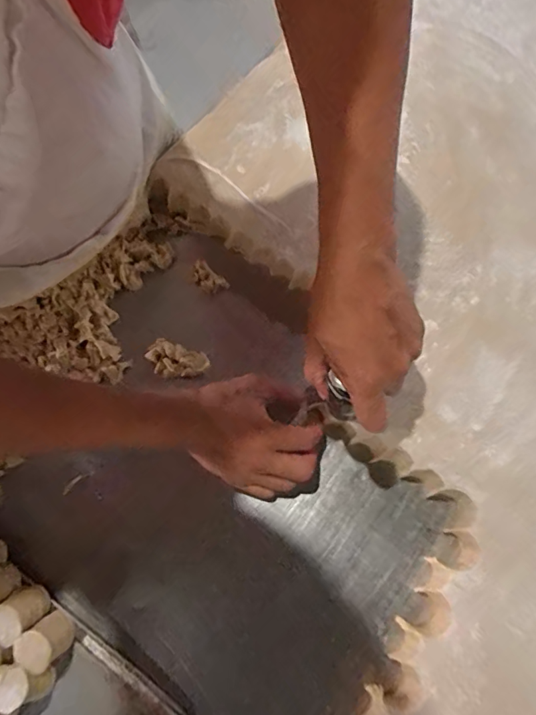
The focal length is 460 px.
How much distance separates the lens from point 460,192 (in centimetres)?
53.1

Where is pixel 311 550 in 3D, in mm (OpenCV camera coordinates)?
(43, 191, 454)

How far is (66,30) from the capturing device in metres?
0.267

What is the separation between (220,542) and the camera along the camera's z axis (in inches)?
18.35

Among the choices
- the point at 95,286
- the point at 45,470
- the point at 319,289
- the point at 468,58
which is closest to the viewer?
the point at 319,289

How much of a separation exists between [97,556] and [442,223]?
0.508 m

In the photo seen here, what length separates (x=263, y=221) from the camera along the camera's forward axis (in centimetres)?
52.2

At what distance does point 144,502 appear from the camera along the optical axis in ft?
1.572

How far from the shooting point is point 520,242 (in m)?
0.513

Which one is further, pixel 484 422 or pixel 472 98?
pixel 472 98

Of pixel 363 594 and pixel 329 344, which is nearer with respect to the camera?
pixel 329 344

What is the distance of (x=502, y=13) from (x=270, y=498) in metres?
0.699

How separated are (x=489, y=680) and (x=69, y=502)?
41.4 cm

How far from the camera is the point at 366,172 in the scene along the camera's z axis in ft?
1.012

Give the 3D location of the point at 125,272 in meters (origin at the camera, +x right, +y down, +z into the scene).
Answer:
(-0.168, -0.101, 0.543)

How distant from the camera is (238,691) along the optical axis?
1.366 ft

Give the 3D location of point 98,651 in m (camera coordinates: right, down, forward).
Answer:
(-0.154, 0.267, 0.418)

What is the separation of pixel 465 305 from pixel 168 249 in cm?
34.6

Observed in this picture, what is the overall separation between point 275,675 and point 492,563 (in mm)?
221

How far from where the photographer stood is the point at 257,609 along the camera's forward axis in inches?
17.42

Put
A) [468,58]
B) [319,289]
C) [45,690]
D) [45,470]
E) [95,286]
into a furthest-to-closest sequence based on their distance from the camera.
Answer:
[468,58] → [95,286] → [45,470] → [45,690] → [319,289]

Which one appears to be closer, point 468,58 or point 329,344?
point 329,344
